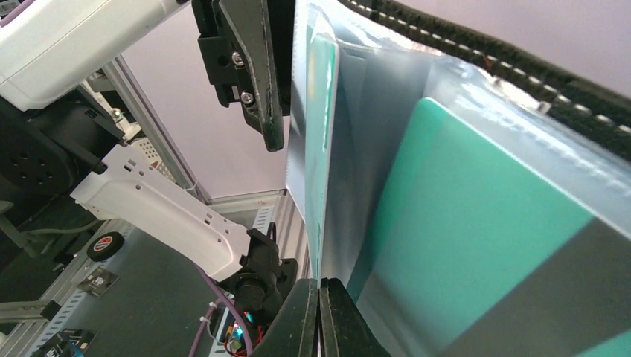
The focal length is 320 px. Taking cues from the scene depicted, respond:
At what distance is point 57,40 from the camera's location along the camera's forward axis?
0.24 meters

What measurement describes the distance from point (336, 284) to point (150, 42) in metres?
0.65

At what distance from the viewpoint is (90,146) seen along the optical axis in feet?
1.02

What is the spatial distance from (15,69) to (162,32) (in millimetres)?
367

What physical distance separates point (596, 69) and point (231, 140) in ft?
2.21

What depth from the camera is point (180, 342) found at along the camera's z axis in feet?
1.67

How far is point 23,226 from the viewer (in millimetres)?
1638

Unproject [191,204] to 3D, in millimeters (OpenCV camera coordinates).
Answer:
(-149, 28, 380)

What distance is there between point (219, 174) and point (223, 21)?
2.079 ft

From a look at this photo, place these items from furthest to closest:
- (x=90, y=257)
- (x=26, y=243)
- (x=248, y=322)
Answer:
1. (x=26, y=243)
2. (x=90, y=257)
3. (x=248, y=322)

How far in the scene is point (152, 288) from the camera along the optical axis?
616 millimetres

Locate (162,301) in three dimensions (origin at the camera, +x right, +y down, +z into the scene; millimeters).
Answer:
(-284, 221, 584)

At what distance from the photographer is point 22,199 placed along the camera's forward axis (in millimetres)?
1686

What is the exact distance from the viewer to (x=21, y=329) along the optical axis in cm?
62.3

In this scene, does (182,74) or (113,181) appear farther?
(182,74)

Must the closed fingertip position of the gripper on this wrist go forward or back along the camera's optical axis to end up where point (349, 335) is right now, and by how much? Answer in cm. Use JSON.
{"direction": "back", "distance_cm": 3.6}

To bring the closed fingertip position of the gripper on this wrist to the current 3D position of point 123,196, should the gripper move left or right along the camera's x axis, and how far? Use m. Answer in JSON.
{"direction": "left", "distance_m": 0.204}

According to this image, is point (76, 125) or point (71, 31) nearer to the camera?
point (71, 31)

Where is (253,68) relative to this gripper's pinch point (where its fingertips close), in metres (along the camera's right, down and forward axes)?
(-0.027, -0.078, 0.030)

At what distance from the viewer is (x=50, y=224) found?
1.63 m

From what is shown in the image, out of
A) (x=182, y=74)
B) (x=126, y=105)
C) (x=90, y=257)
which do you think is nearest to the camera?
(x=182, y=74)

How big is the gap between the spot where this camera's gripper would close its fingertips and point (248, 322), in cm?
43.4

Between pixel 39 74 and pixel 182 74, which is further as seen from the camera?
pixel 182 74

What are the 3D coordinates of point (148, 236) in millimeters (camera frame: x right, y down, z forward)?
(-399, 130, 752)

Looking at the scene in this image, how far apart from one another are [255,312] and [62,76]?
359mm

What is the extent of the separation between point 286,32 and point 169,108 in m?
0.59

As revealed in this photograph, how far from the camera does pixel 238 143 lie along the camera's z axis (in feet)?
2.28
